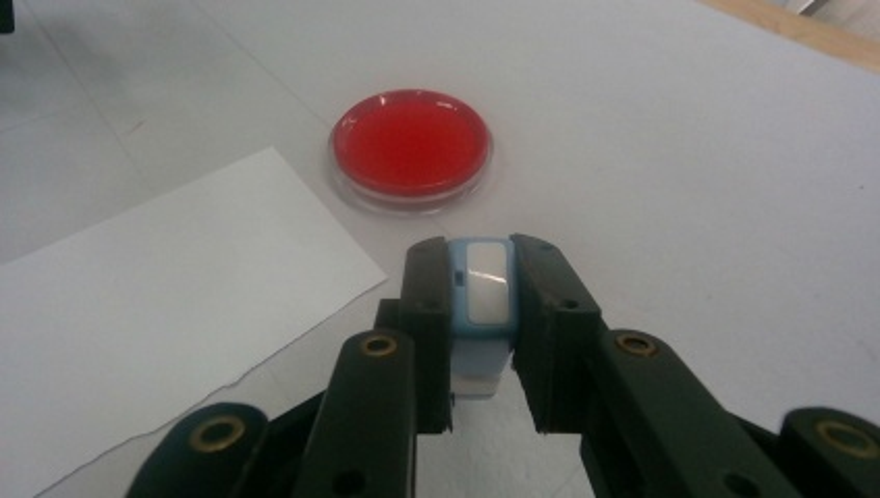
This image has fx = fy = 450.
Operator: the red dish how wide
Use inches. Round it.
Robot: 3 inches
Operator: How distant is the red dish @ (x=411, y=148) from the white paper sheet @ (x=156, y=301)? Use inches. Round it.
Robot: 5 inches
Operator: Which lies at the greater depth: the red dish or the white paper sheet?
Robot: The red dish
